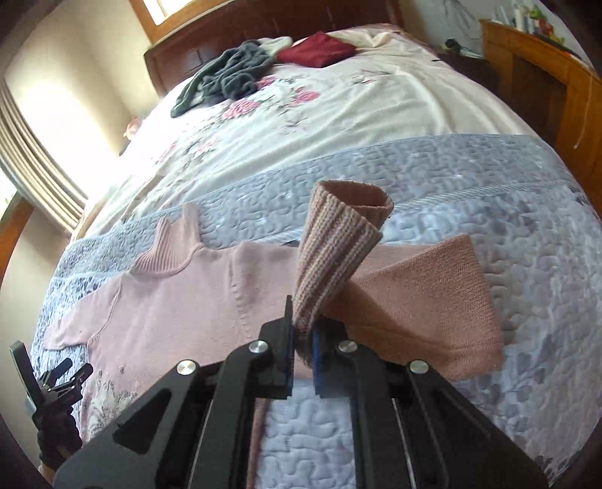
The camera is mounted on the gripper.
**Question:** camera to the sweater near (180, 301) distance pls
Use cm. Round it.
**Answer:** Roughly 32 cm.

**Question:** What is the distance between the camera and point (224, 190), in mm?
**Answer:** I'd estimate 452 mm.

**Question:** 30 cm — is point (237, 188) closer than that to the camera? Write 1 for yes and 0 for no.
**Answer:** 0

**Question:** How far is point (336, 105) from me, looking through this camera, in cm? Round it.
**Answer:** Depth: 49 cm.

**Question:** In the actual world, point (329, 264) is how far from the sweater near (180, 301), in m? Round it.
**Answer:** I get 0.33 m.

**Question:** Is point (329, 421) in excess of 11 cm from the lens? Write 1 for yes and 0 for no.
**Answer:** 1

